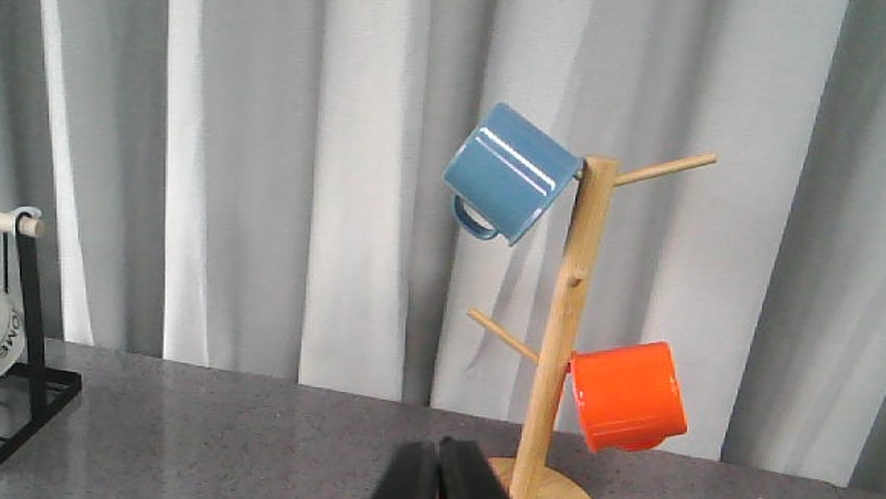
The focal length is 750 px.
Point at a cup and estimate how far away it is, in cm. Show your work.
Pixel: (508, 170)
Edge pixels: (461, 147), (544, 209)
Size in pixels = sqrt((544 - 461)**2 + (209 - 147)**2) = 104 px
Actual size ~ 6.6 cm
Distance = focal length * actual size / size in pixels = 750 * 6.6 / 104 = 47.6 cm
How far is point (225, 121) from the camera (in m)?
0.651
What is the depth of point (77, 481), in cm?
56.6
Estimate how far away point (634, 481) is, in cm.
66.5
